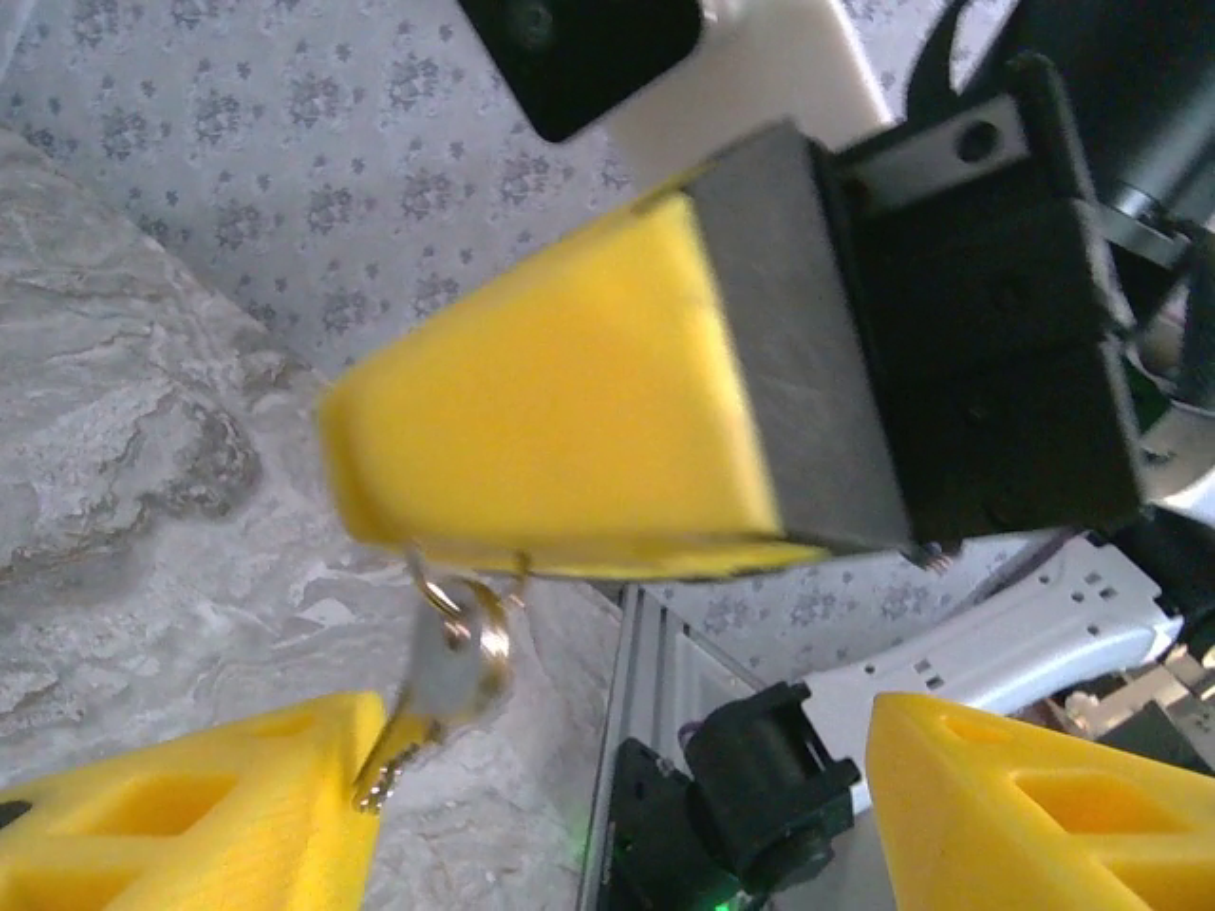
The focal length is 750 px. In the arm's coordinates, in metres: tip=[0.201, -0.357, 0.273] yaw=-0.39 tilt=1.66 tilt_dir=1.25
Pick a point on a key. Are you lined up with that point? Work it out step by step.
Key: pixel (475, 665)
Where the gripper would land, going straight down: (618, 731)
Error right in the image ~ -0.025 m
Error up in the image ~ -0.017 m, after correcting for the viewing angle (in raw pixels, the point is above the landing spot)
Image right, in the arm's axes = (cos(yaw), sin(yaw)) = (cos(-0.39), sin(-0.39)) = (0.925, -0.380)
Image up, in the arm's axes = (-sin(yaw), cos(yaw)) = (0.380, 0.925)
Move = error right * image right + error up * image up = -0.025 * (0.925, -0.380) + (-0.017) * (0.380, 0.925) = (-0.030, -0.006) m
New position = tip + move = (0.201, -0.357) + (-0.030, -0.006) = (0.171, -0.363) m
Length of the move = sqrt((-0.030)**2 + (-0.006)**2) = 0.031 m
Lined up (within 0.02 m)? 0.031 >= 0.02, so no
